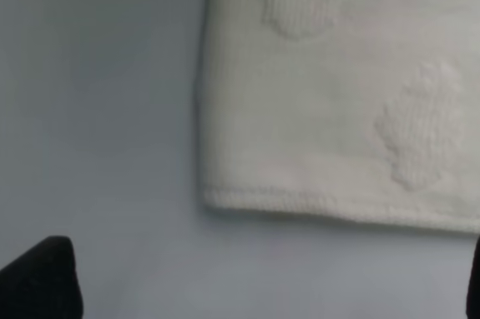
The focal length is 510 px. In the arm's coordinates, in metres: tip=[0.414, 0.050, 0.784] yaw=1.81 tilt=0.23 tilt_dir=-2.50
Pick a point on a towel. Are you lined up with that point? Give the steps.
Towel: at (362, 94)
Where the gripper would land: (273, 189)
Gap right in the picture ≈ 0.028 m
Gap up in the picture ≈ 0.030 m
Picture right, in the arm's axes = (cos(yaw), sin(yaw)) = (cos(1.81), sin(1.81)) = (-0.237, 0.972)
Picture up, in the arm's axes = (-sin(yaw), cos(yaw)) = (-0.972, -0.237)
Move = gap right * picture right + gap up * picture up = 0.028 * (-0.237, 0.972) + 0.030 * (-0.972, -0.237) = (-0.036, 0.020) m
New position = tip + move = (0.414, 0.050) + (-0.036, 0.020) = (0.378, 0.070) m
Length of the move = sqrt((-0.036)^2 + 0.020^2) = 0.041 m
Lined up (within 0.02 m)? 0.041 >= 0.02, so no
